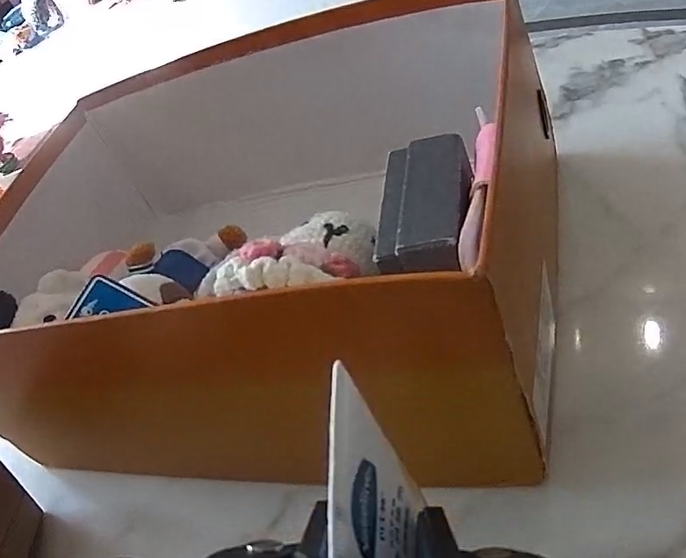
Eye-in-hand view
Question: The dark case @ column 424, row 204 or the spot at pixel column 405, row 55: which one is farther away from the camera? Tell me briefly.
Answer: The spot at pixel column 405, row 55 is deeper.

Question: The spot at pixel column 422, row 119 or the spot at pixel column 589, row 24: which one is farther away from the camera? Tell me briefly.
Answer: The spot at pixel column 589, row 24 is deeper.

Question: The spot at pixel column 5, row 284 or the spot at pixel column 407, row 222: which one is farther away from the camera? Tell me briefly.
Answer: The spot at pixel column 5, row 284 is deeper.

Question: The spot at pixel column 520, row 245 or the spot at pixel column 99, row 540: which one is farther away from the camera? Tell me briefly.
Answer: The spot at pixel column 99, row 540 is deeper.

